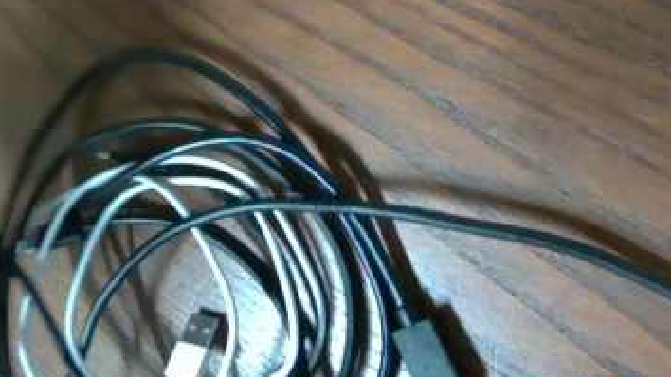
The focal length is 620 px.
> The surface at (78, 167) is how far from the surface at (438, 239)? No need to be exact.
6 inches
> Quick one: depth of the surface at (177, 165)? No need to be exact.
9 inches
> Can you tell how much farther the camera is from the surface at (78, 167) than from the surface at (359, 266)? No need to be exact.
2 inches
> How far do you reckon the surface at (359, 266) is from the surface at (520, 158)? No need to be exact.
2 inches
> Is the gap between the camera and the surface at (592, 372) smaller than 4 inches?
nope
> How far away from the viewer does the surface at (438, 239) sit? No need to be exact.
8 inches
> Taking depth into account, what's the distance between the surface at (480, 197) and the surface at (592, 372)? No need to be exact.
2 inches
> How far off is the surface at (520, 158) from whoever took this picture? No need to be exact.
7 inches
